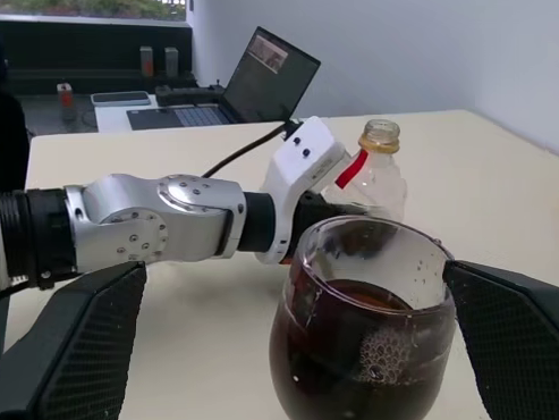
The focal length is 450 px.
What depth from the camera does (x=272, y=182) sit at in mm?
332

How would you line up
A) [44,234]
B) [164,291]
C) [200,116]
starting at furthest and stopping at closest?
[200,116] → [164,291] → [44,234]

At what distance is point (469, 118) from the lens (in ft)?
2.743

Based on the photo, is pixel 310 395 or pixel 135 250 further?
pixel 135 250

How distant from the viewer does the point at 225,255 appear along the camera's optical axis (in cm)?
33.7

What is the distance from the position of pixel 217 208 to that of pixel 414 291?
0.526ft

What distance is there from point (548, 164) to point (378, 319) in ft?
2.247

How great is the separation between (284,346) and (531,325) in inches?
4.46

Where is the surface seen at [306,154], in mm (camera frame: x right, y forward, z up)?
(18, 313, 38)

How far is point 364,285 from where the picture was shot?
0.647 ft

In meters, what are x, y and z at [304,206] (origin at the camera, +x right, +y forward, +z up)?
(0.018, 0.335, 0.003)

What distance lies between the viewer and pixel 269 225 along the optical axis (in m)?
0.330

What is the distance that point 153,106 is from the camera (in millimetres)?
1091

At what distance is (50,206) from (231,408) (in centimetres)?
17.4

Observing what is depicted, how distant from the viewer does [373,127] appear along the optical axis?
1.346 feet

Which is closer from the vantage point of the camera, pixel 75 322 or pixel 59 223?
pixel 75 322

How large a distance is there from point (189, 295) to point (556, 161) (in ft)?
2.076

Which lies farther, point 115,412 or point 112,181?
point 112,181

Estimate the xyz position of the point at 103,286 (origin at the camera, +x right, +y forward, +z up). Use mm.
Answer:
(-32, 78, -14)

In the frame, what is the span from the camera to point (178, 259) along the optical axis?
1.037ft

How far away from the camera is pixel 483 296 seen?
89 mm

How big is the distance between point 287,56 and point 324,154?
0.837 meters

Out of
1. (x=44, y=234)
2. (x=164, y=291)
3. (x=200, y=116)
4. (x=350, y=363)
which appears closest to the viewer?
(x=350, y=363)
